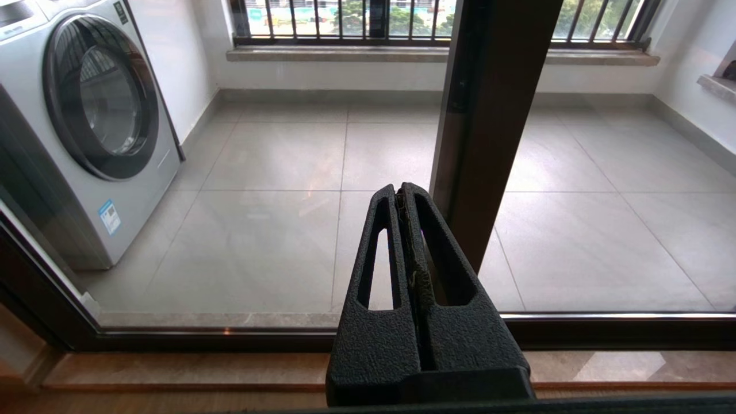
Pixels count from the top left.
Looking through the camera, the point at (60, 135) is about 98 centimetres away.
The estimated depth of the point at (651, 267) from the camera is 138 centimetres.
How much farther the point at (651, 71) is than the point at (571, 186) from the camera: 48 centimetres.
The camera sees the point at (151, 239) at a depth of 139 centimetres.
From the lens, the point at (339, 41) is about 242 centimetres away.
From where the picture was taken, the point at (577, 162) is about 185 centimetres away.
